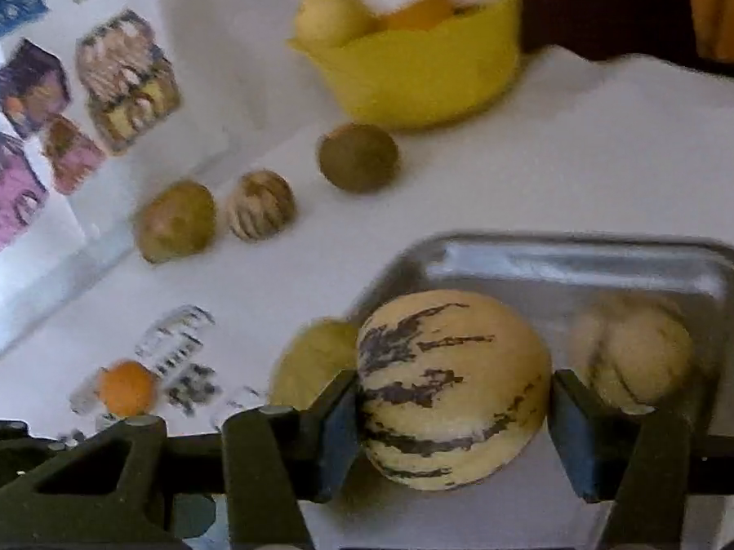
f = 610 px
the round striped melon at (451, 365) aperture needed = 0.040 m
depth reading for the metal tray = 0.310 m
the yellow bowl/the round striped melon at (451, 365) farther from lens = the yellow bowl
